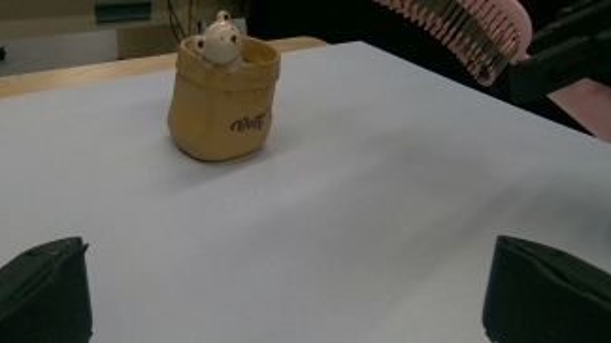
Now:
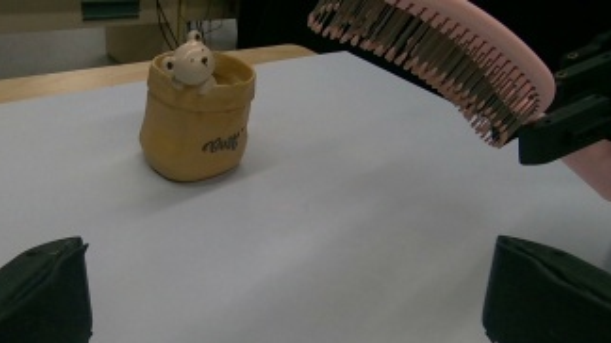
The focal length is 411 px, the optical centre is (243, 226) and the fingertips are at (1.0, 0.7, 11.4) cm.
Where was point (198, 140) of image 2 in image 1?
[226, 119]
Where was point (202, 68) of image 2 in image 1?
[232, 47]
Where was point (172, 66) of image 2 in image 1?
[203, 45]
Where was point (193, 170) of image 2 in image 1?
[221, 149]
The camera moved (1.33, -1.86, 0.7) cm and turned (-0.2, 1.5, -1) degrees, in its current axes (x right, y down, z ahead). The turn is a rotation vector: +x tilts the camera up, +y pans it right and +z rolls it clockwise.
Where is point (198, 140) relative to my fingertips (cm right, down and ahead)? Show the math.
In image 1: (226, 119)
Lens distortion: small
Corrected for the turn = (226, 119) rotated by (0.2, -1.5, 1) degrees = (217, 117)
Parallax in y = 117 - 140 = -23 px
Pixels from centre = 117 - 226 = -109 px
Depth = (focal length × move down - pixels from centre × move ahead) / parallax = (411 × (-1.86) - (-109) × 0.7) / (-23) = (-764.46 - (-76.3)) / (-23) = -688.16 / (-23) = 29.9 cm
Right of the camera = (x - centre x) × depth / focal length = (198 - 243) × 29.9 / 411 = -3.3 cm
Down from the camera = (y - centre y) × depth / focal length = (140 - 226) × 29.9 / 411 = -6.3 cm
From the fingertips = (right, down, depth) - fingertips = (-3.3, -6.3, 29.9) - (1.0, 0.7, 11.4) = (-4.3, -7.0, 18.5) cm
Is that point where the fingertips would close? no
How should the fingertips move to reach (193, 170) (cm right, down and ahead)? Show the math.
In image 1: (221, 149)
Lens distortion: small
Corrected for the turn = (221, 149) rotated by (0.2, -1.5, 1) degrees = (212, 147)
Parallax in y = 147 - 170 = -23 px
Pixels from centre = 147 - 226 = -79 px
Depth = (focal length × move down - pixels from centre × move ahead) / parallax = (411 × (-1.86) - (-79) × 0.7) / (-23) = (-764.46 - (-55.3)) / (-23) = -709.16 / (-23) = 30.8 cm
Right of the camera = (x - centre x) × depth / focal length = (193 - 243) × 30.8 / 411 = -3.7 cm
Down from the camera = (y - centre y) × depth / focal length = (170 - 226) × 30.8 / 411 = -4.2 cm
From the fingertips = (right, down, depth) - fingertips = (-3.7, -4.2, 30.8) - (1.0, 0.7, 11.4) = (-4.7, -4.9, 19.4) cm
Is that point where the fingertips would close? no
